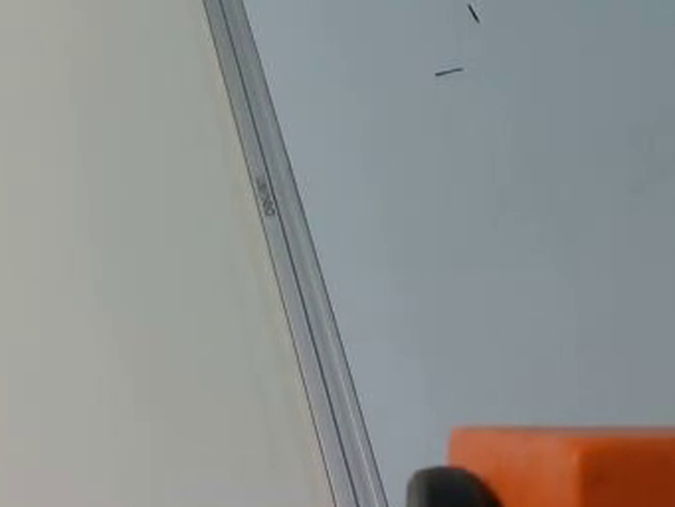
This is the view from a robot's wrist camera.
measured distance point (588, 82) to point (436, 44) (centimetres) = 7
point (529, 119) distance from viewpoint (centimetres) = 53
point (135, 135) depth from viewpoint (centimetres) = 52
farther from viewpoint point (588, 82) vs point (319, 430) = point (588, 82)
